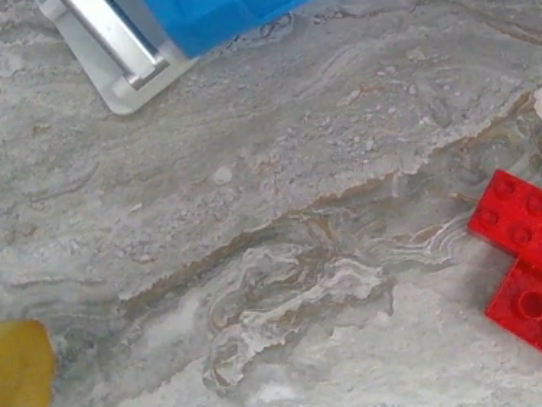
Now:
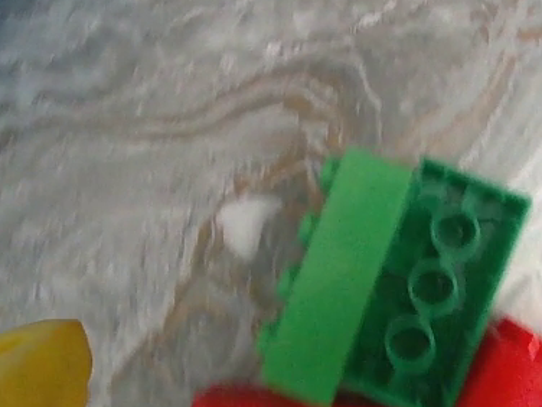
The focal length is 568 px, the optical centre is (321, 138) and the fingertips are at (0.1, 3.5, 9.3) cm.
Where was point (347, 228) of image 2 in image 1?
out of view
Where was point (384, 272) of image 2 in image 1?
out of view
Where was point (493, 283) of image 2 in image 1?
out of view
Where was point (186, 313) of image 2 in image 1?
[493, 136]
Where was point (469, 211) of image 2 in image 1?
out of view
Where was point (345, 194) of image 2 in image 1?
out of view
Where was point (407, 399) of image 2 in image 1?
out of view
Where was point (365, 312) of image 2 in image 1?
out of view
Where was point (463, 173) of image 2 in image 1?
out of view
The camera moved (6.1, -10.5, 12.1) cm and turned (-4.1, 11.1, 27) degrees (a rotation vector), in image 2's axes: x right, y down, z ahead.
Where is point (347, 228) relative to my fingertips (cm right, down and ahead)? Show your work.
Same point in image 1: out of view, so can't triangulate
Depth: about 14.6 cm
Right of the camera = (x - centre x) * depth / focal length = (347 - 321) * 14.6 / 568 = 0.7 cm
Down from the camera = (y - centre y) * depth / focal length = (228 - 138) * 14.6 / 568 = 2.3 cm
Offset = (right, down, depth) - fingertips = (0.7, 2.3, 14.6) - (0.1, 3.5, 9.3) = (0.6, -1.2, 5.3) cm
Would the fingertips close on that exact spot? no
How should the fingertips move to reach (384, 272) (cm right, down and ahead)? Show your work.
Same point in image 1: out of view, so can't triangulate
Depth: about 15.6 cm
Right of the camera = (x - centre x) * depth / focal length = (384 - 321) * 15.6 / 568 = 1.7 cm
Down from the camera = (y - centre y) * depth / focal length = (272 - 138) * 15.6 / 568 = 3.7 cm
Offset = (right, down, depth) - fingertips = (1.7, 3.7, 15.6) - (0.1, 3.5, 9.3) = (1.6, 0.2, 6.3) cm
Would the fingertips close on that exact spot? no
